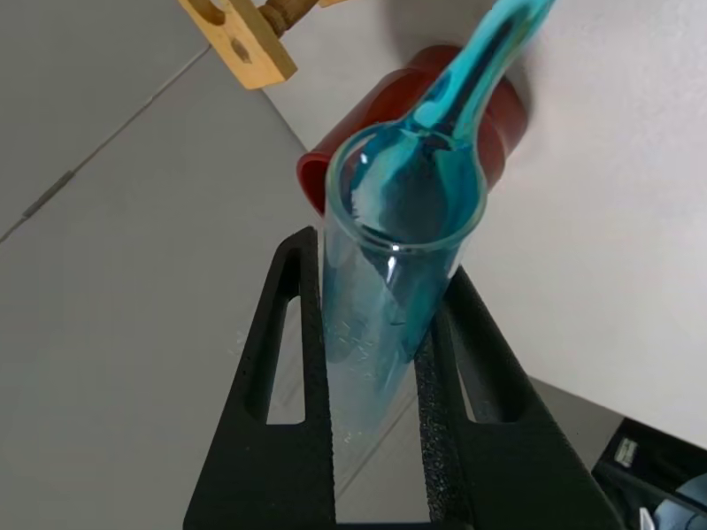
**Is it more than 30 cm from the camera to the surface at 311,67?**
Yep

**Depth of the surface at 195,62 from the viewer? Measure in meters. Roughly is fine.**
It's roughly 0.42 m from the lens.

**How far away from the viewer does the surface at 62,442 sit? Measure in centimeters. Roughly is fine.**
Somewhere near 42 cm.

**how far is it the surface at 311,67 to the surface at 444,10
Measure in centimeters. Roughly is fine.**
Approximately 14 cm.

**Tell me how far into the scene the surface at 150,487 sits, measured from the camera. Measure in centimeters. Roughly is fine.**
47 cm from the camera.

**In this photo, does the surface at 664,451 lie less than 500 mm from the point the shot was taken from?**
Nope

